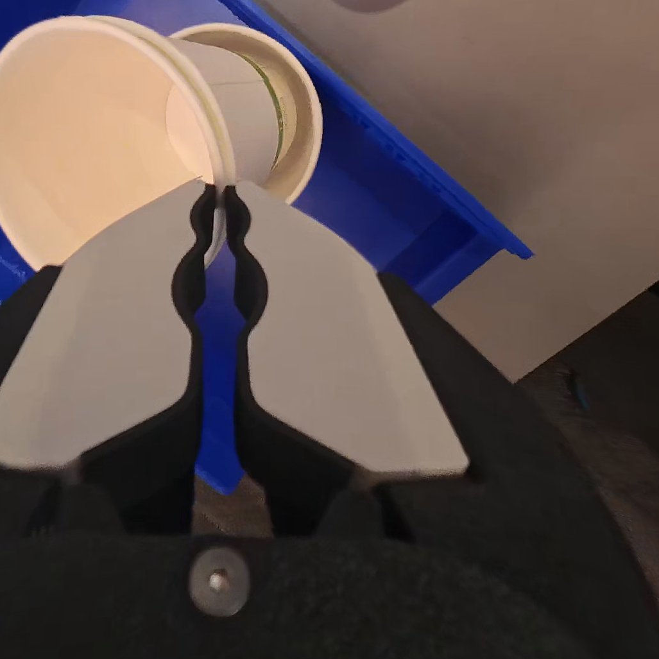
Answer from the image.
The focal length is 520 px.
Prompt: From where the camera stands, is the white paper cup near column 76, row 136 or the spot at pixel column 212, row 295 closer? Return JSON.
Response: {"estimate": "white paper cup near column 76, row 136"}

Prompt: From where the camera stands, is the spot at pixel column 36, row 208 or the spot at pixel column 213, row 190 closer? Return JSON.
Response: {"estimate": "spot at pixel column 213, row 190"}

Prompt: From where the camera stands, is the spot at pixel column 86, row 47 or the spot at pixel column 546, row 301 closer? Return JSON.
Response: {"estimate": "spot at pixel column 86, row 47"}

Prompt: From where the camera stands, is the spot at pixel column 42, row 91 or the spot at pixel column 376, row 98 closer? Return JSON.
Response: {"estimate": "spot at pixel column 42, row 91"}

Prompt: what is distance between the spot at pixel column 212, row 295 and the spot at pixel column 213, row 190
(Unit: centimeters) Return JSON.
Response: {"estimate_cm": 26}

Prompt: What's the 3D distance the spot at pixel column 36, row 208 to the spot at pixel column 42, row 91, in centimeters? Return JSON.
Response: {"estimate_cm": 4}

